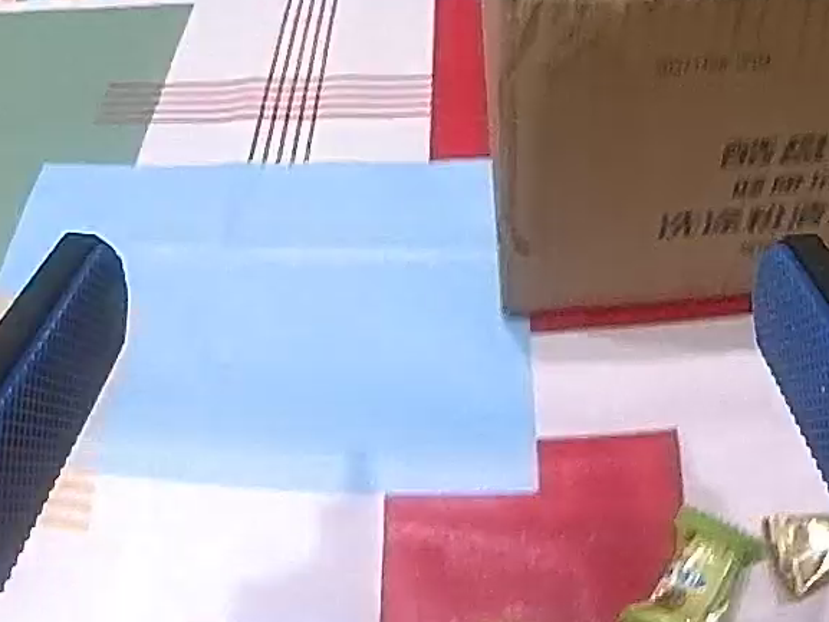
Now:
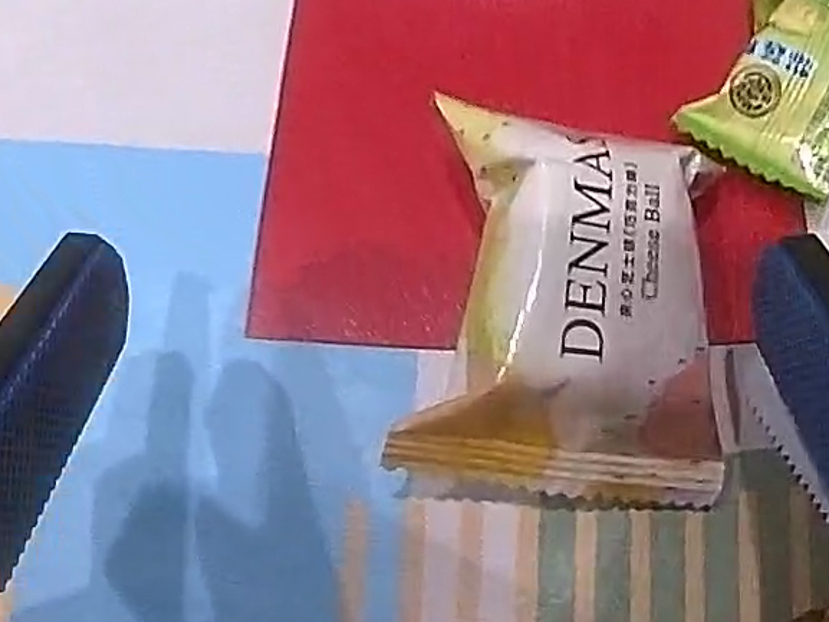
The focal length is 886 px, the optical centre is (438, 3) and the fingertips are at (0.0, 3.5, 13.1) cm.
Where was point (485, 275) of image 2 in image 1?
out of view
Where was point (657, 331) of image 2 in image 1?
out of view
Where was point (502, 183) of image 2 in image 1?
out of view
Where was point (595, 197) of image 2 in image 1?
out of view
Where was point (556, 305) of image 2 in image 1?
out of view
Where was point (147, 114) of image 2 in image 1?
[294, 611]
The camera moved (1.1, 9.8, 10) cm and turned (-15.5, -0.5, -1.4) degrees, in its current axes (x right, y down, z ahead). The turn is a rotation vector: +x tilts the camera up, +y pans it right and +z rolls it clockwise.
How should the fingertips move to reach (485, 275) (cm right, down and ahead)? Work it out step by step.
Match in image 1: out of view, so can't triangulate
Depth by eye ≈ 11.8 cm
Right of the camera = (x − centre x) × depth ÷ focal length = (485 − 438) × 11.8 ÷ 886 = 0.6 cm
Down from the camera = (y − centre y) × depth ÷ focal length = (275 − 3) × 11.8 ÷ 886 = 3.6 cm
Offset = (right, down, depth) − fingertips = (0.6, 3.6, 11.8) − (0.0, 3.5, 13.1) = (0.6, 0.1, -1.3) cm
Would closing now pinch that exact spot? yes
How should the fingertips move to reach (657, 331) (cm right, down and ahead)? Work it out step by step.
Match in image 1: out of view, so can't triangulate
Depth by eye ≈ 11.1 cm
Right of the camera ≈ 2.9 cm
Down from the camera ≈ 4.4 cm
Offset = (right, down, depth) − fingertips = (2.9, 4.4, 11.1) − (0.0, 3.5, 13.1) = (2.9, 0.9, -2.0) cm
Would closing now pinch that exact spot? maybe
